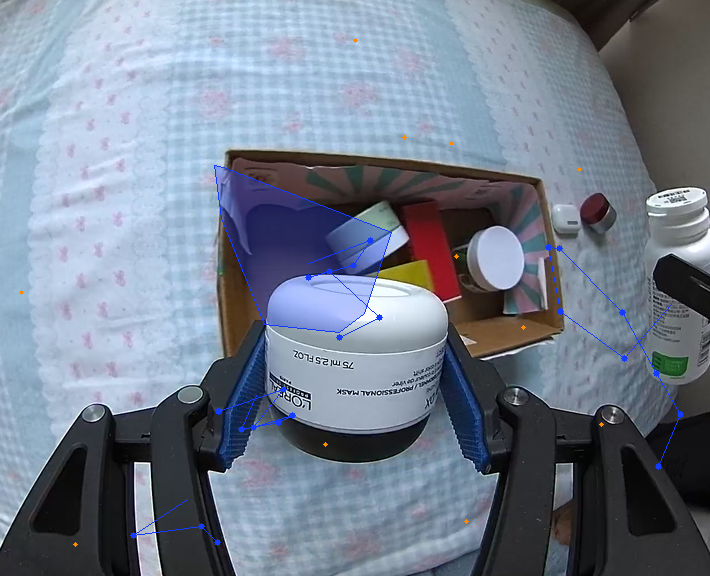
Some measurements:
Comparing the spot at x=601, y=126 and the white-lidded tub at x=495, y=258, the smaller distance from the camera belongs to the white-lidded tub at x=495, y=258.
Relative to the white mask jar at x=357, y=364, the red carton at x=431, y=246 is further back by 261mm.
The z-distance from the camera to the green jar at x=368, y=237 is 298mm.
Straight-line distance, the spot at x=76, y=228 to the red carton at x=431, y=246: 376mm.
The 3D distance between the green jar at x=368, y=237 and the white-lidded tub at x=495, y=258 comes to 146mm.
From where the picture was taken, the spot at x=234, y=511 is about 295mm away.
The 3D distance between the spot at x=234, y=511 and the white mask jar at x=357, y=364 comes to 333mm.
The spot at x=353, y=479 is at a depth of 334mm.
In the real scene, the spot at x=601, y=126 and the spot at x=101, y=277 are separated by 847mm, point to point.
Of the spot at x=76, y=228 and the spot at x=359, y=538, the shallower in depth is the spot at x=76, y=228.
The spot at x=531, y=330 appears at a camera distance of 321mm.
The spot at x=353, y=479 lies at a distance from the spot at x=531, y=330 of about 241mm.
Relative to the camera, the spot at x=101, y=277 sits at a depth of 281mm.
